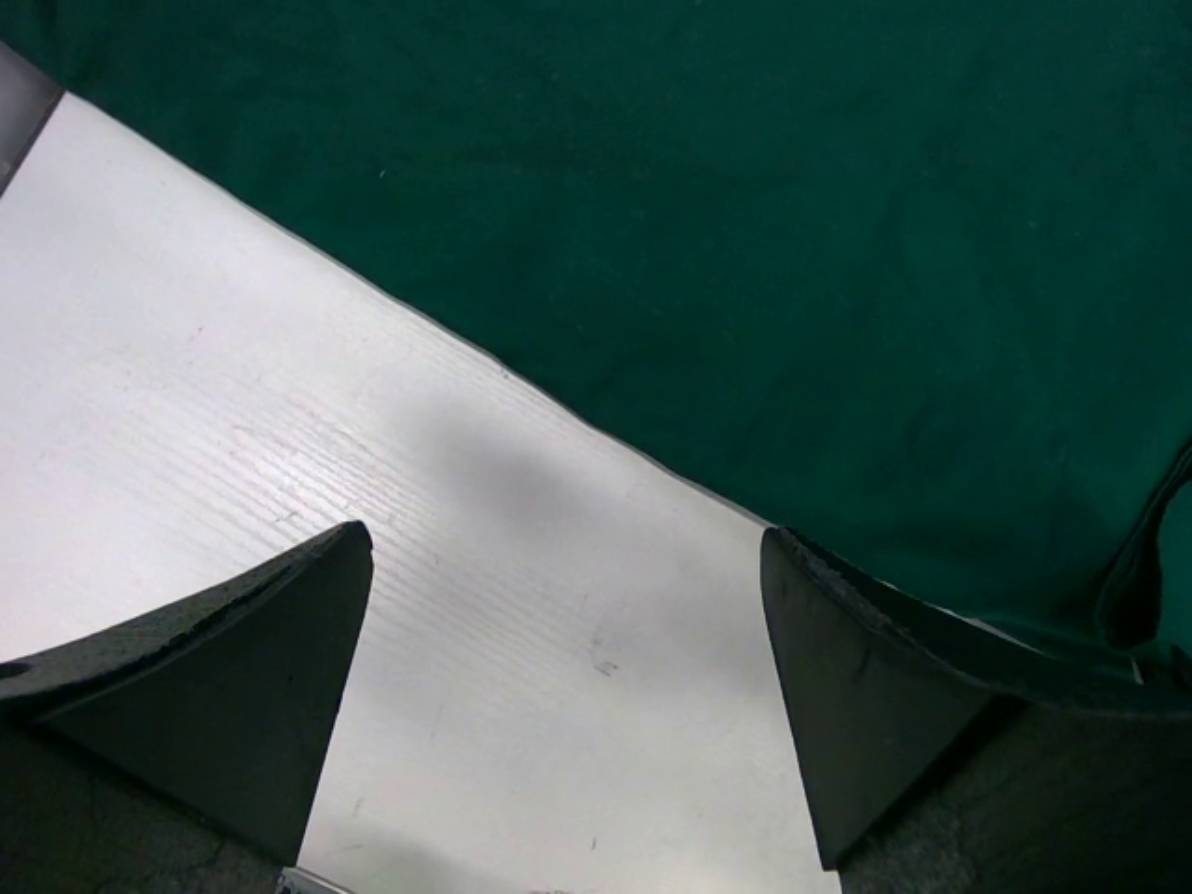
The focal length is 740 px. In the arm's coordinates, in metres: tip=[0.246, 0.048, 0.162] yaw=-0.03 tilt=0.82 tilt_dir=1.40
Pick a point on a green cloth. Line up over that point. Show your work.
Green cloth: pixel (850, 256)
Where the gripper would land: (527, 469)
Offset right in the picture ~ 0.121 m
Offset up in the picture ~ 0.085 m
Picture right, in the arm's axes = (cos(yaw), sin(yaw)) = (cos(-0.03), sin(-0.03)) = (1.000, -0.030)
Picture up, in the arm's axes = (-sin(yaw), cos(yaw)) = (0.030, 1.000)
Move = offset right * picture right + offset up * picture up = 0.121 * (1.000, -0.030) + 0.085 * (0.030, 1.000) = (0.124, 0.081) m
Target = tip + move = (0.246, 0.048) + (0.124, 0.081) = (0.370, 0.129) m
Length of the move = sqrt(0.124**2 + 0.081**2) = 0.148 m
Already lined up (within 0.02 m)? 0.148 >= 0.02, so no
